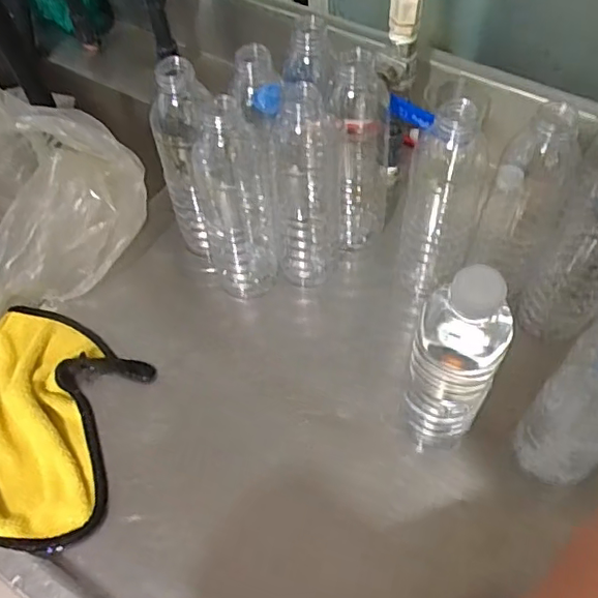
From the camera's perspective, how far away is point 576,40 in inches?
25.74

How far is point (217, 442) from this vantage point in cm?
53.0

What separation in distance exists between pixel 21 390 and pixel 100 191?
196 mm

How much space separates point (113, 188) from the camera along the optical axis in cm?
58.2

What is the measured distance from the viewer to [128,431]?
21.20 inches

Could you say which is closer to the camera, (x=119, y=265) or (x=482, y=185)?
(x=482, y=185)

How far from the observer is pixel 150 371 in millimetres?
568

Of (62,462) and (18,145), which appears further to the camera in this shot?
(18,145)

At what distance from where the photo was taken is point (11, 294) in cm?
58.8

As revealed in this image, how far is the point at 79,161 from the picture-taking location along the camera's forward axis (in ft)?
1.932

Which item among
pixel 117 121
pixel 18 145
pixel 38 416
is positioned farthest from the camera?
pixel 117 121

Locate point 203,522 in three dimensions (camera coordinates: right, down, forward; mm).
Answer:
(-74, 174, 477)

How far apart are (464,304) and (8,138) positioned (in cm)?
60.3

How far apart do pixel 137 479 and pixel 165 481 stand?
0.98 inches

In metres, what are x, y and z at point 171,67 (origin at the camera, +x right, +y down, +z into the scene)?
(-0.101, -0.183, 0.485)

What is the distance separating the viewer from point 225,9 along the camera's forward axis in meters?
0.751

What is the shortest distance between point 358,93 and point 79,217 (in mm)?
288

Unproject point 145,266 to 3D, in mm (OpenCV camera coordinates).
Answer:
(-160, -34, 636)

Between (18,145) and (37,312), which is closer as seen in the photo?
(37,312)

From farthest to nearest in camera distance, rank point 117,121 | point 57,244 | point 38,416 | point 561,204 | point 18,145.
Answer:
point 117,121 → point 18,145 → point 57,244 → point 38,416 → point 561,204

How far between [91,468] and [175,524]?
9.3cm

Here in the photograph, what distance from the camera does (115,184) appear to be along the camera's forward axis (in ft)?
1.915

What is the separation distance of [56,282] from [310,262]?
0.830 ft
